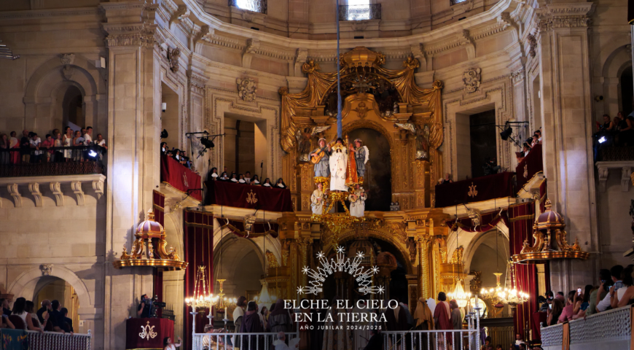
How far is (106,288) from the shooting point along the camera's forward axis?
2297 centimetres

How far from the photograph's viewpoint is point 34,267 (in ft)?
77.0

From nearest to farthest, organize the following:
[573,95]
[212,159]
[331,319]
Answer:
[331,319] < [573,95] < [212,159]

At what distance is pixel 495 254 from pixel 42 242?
53.9ft

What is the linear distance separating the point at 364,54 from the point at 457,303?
31.9ft

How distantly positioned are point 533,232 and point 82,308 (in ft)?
39.1

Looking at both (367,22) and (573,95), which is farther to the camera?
(367,22)

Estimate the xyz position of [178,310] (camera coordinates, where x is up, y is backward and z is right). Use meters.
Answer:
(-4.00, -26.25, -4.09)

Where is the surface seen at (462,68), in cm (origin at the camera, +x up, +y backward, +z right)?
(356, -2978, 488)

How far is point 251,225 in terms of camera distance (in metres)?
28.9

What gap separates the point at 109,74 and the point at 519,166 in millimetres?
11872

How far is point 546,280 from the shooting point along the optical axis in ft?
76.1

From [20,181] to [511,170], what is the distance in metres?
14.7

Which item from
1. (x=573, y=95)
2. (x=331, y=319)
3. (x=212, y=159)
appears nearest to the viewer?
(x=331, y=319)

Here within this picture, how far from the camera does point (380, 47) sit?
31000mm

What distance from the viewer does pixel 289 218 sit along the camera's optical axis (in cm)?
2952

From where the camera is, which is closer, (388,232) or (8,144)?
(8,144)

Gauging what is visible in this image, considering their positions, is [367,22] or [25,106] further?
[367,22]

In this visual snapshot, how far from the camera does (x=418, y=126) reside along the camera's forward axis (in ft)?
100.0

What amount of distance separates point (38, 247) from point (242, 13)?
1101 centimetres

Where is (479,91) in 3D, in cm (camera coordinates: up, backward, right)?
(275, -2925, 535)

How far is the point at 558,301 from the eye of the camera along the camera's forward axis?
19469 mm

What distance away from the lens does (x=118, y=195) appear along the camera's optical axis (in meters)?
23.3
